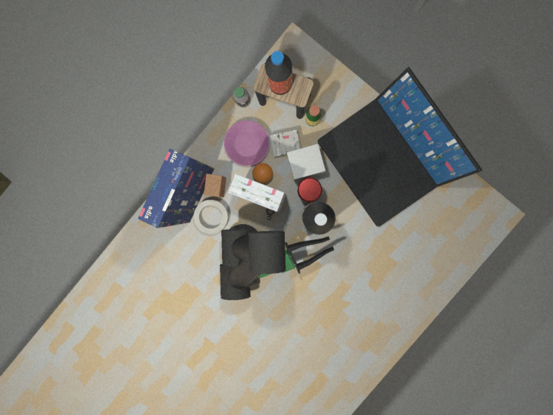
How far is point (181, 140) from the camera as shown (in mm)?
2222

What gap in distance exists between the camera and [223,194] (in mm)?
1339

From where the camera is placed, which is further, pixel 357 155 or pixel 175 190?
pixel 357 155

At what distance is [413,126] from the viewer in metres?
1.23

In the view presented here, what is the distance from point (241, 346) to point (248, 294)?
0.21 meters

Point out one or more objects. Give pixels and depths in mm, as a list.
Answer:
- box [285, 142]: 1318 mm
- bottle [313, 115]: 1218 mm
- laptop [397, 149]: 1317 mm

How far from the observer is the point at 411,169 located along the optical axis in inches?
51.75

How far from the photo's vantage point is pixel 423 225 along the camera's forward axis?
1.33 m

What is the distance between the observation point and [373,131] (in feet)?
4.33

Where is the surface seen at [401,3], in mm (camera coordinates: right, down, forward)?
(656, -1069, 2161)

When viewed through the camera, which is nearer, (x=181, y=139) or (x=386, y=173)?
(x=386, y=173)

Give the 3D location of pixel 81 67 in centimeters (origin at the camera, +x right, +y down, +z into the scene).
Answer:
(-106.1, -76.0, 224.4)

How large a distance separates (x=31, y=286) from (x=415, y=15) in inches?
99.33

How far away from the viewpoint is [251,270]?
3.492 ft

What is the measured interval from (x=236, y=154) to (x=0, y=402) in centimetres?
116.0

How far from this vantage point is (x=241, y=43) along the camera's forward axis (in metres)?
2.20

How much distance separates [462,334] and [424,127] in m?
1.43

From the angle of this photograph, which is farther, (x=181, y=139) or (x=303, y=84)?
(x=181, y=139)
